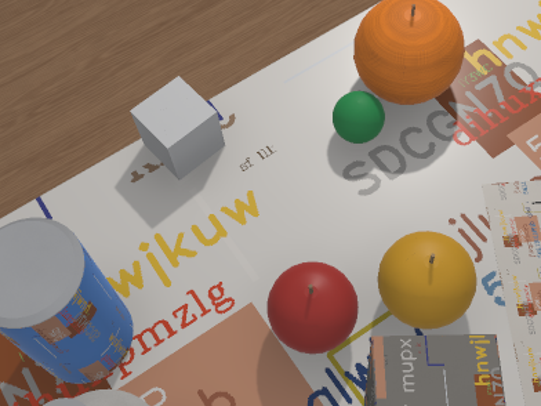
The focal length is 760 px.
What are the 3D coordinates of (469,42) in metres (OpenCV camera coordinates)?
(0.165, -0.133, 0.622)

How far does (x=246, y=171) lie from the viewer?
0.580 m

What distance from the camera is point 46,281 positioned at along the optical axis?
0.416m

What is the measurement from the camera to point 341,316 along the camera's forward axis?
47.2 cm

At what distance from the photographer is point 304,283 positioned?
475mm

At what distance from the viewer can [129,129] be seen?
150.8 cm

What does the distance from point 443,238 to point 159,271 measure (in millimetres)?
203

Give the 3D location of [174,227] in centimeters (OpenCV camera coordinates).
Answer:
(-7.1, 1.8, 56.3)

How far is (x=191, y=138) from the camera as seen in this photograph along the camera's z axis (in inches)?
21.80

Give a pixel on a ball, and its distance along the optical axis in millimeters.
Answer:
(358, 116), 552 millimeters

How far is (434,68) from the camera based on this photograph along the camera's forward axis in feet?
1.773

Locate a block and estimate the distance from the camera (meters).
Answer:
(178, 127), 0.549 meters

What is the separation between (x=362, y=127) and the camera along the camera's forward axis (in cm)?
55.4
